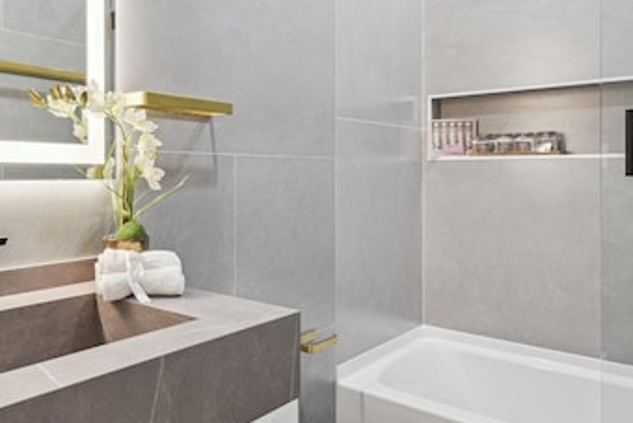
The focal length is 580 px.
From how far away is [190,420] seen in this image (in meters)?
0.79

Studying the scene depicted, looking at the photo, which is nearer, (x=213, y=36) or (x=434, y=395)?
(x=213, y=36)

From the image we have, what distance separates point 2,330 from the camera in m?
0.99

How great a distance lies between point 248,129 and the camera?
1673 mm

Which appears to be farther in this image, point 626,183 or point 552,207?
point 552,207

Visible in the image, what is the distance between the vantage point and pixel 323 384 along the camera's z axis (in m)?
2.08

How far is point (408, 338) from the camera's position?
2691 mm

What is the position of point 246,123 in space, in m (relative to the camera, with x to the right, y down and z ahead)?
(-0.21, -0.25, 1.67)

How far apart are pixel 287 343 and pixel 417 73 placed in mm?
2035

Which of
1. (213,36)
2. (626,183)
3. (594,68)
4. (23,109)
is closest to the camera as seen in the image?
(23,109)

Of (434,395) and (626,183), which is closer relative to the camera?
(626,183)

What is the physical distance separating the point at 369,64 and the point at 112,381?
1.92 meters

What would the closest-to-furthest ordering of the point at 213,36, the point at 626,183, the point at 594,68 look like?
the point at 213,36 < the point at 626,183 < the point at 594,68

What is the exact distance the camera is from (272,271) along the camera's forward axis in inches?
70.0

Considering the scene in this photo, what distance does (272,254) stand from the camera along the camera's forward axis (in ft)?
5.83

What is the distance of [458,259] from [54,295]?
2.02 m

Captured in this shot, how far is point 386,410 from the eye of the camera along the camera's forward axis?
6.78 ft

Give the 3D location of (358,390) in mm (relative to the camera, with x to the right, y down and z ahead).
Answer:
(138, 632, 2109)

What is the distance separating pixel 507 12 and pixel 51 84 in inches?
80.1

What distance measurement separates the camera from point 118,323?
1.09m

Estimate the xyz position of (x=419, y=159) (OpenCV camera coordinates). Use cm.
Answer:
(47, -25, 283)

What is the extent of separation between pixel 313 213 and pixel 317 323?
0.37 metres

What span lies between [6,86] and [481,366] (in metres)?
2.18
